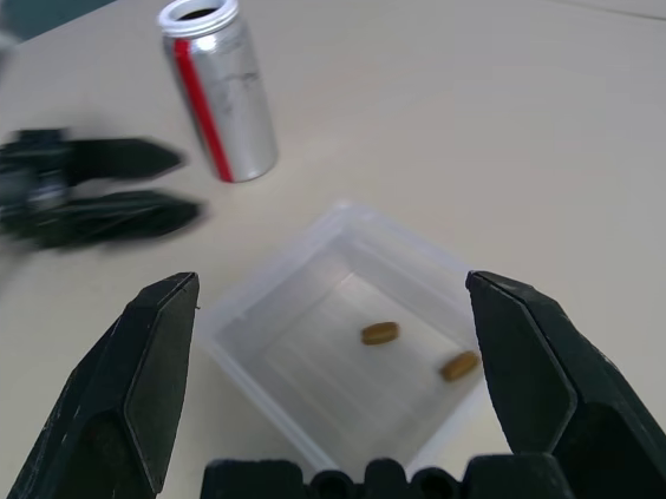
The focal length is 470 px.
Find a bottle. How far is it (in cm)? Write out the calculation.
Position in the image: (220, 89)
Edges: (183, 101), (258, 73)
Apparent span = √((258 − 183)² + (101 − 73)²) = 80 px
Actual span ≈ 5.6 cm
Distance = focal length × actual span ÷ apparent span = 470 × 5.6 ÷ 80 = 32.9 cm
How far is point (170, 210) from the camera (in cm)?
31.8
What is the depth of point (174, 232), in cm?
34.6
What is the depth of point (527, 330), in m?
0.093
